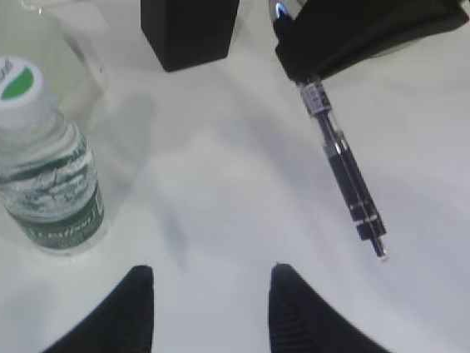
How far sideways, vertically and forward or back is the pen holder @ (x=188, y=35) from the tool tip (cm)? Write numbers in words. left by two centimetres; up by seven centimetres; forward by thirty-two centimetres
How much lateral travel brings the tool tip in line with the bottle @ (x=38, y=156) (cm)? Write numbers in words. left by nine centimetres
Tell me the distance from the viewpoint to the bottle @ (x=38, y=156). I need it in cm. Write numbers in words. twenty-one centimetres
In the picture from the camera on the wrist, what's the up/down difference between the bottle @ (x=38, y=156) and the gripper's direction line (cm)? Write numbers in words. up by one centimetre
